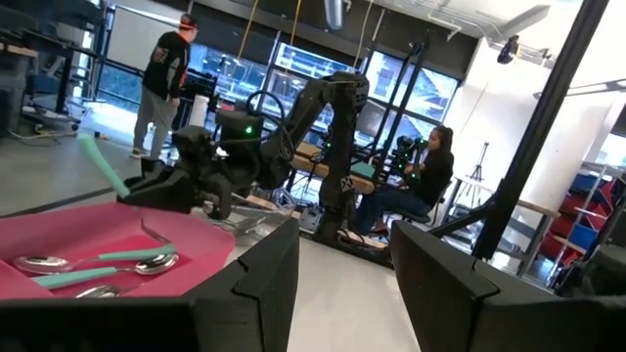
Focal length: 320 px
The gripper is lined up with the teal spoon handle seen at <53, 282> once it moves 12 inches left and 7 inches down.
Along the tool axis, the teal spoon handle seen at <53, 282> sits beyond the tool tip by 8 inches.
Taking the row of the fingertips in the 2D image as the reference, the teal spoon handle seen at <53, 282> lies below it.
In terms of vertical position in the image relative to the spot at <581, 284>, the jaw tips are further up.
